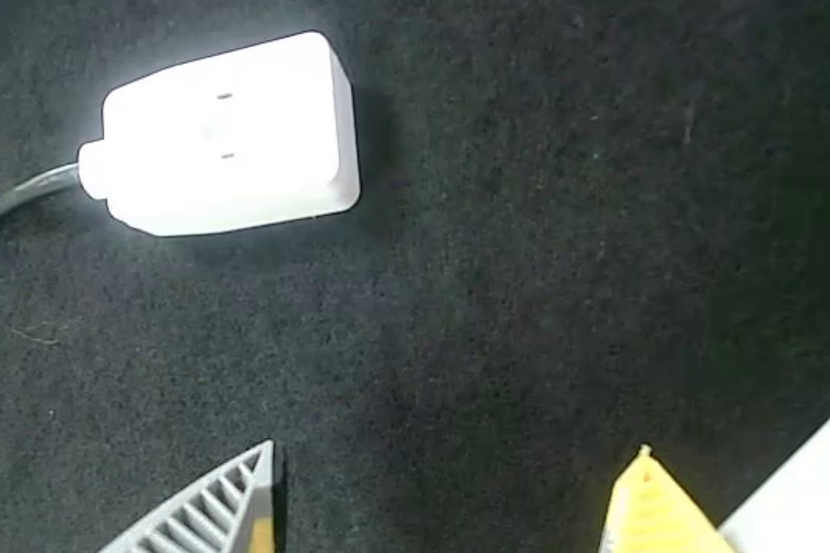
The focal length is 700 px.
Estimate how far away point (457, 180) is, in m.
0.122
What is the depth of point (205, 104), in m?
0.118
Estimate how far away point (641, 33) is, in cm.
11.5
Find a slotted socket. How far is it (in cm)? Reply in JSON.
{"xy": [226, 137], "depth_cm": 11.6}
